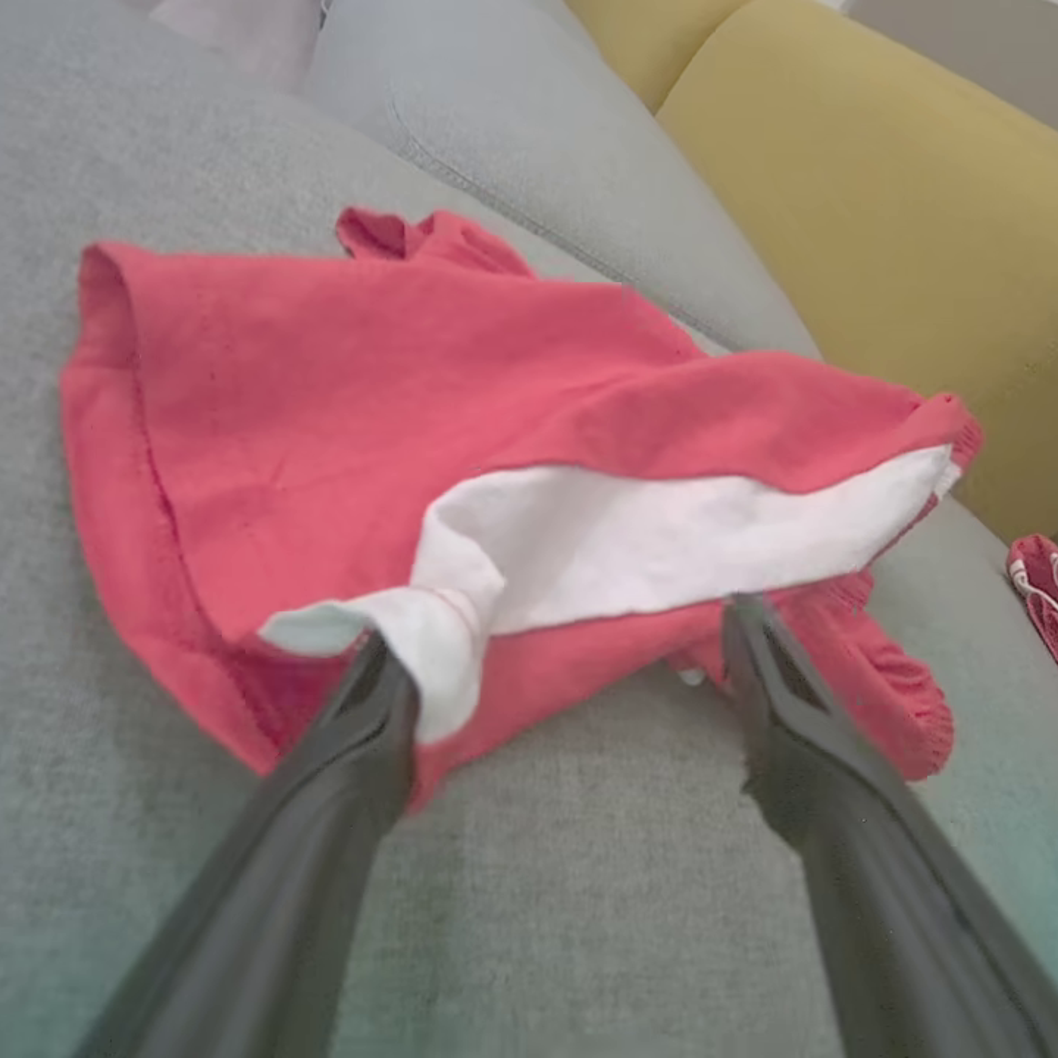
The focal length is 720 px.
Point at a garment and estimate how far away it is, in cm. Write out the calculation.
Pixel: (341, 384)
Endpoints: (69, 476), (885, 551)
Size in the image = √((885 − 69)² + (551 − 476)²) = 819 px
Real size ≈ 19.2 cm
Depth = focal length × real size ÷ size in the image = 720 × 19.2 ÷ 819 = 16.9 cm
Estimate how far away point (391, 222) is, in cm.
22.6
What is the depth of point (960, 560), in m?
0.435
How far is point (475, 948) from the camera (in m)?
0.122
